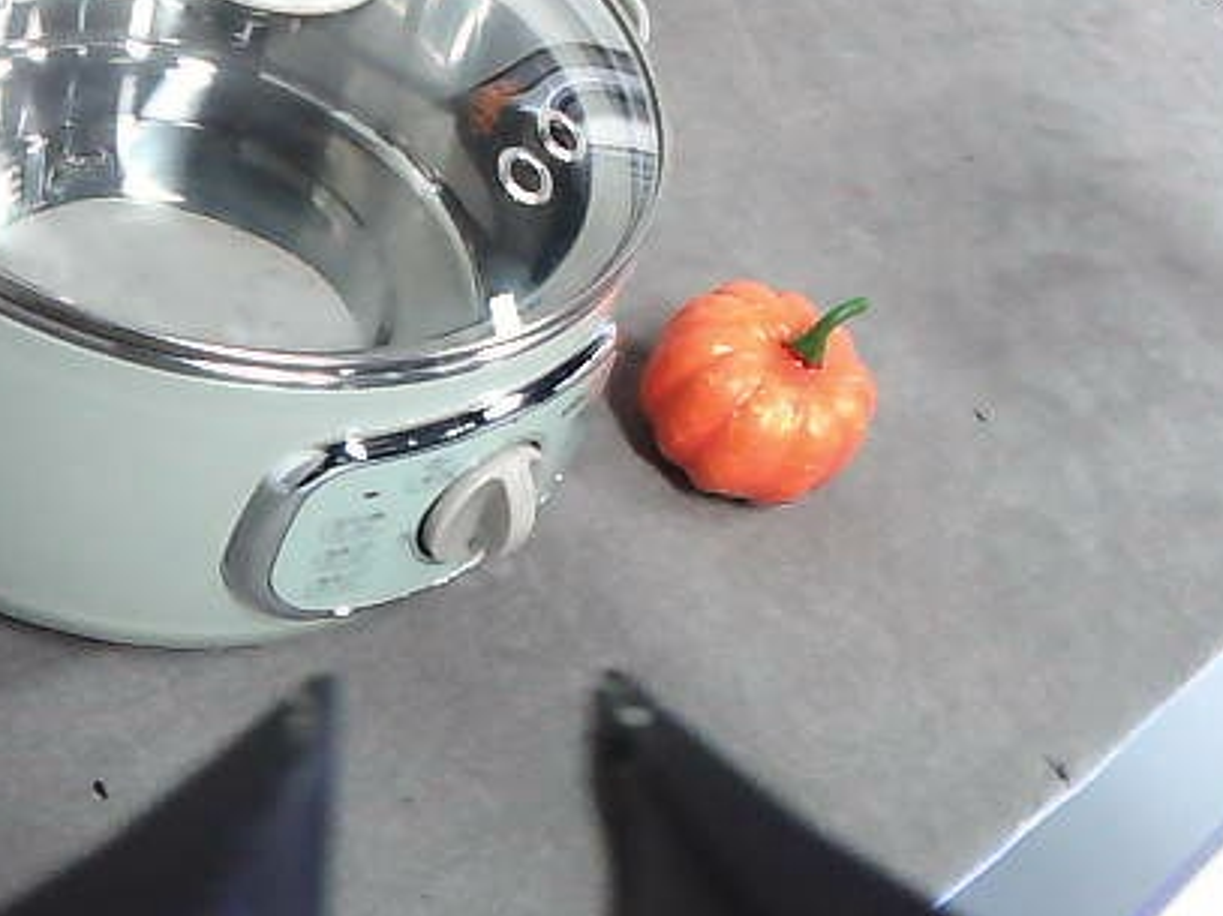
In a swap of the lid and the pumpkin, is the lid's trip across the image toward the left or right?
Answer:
right
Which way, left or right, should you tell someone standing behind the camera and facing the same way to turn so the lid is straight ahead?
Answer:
left
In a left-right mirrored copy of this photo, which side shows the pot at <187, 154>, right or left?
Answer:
right
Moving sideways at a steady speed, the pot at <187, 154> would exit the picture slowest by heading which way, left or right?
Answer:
right
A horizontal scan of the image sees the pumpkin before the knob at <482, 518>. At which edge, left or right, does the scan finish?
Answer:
left
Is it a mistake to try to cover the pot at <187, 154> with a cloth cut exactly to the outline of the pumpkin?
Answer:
yes
